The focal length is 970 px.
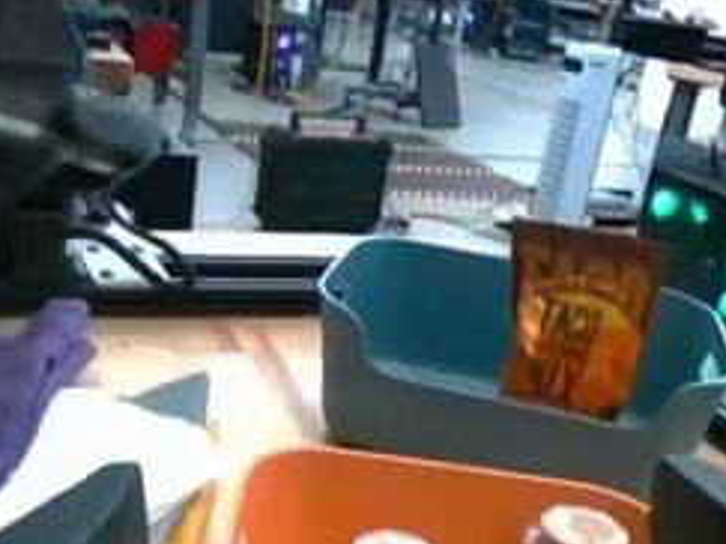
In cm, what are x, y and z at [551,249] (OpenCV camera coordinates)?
(9.4, -1.0, 50.4)

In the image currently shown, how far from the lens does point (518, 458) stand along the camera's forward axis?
0.468 m

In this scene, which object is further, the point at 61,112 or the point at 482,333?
the point at 482,333

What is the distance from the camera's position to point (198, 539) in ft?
1.280

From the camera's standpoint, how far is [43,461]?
16.02 inches

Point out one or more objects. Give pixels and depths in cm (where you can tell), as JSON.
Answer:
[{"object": "amber packet", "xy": [578, 318], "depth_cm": 49.7}, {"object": "teal tray", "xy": [392, 348]}]

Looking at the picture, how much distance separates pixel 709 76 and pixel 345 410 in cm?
376.0

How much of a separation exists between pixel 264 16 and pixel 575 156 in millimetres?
2743

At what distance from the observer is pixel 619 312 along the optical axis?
486 millimetres

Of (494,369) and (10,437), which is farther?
(494,369)

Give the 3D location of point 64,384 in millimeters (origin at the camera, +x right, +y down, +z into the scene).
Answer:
(-149, 56, 476)

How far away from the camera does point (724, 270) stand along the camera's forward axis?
3628mm

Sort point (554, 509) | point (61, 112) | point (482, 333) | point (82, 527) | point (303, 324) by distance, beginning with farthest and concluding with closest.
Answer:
point (303, 324) → point (482, 333) → point (554, 509) → point (61, 112) → point (82, 527)

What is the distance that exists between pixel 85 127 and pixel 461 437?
0.240 metres

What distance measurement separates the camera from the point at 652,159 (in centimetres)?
412.0

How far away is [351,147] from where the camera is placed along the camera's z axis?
3.889 metres

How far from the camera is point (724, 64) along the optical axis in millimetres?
3932

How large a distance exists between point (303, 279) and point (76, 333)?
21.5cm
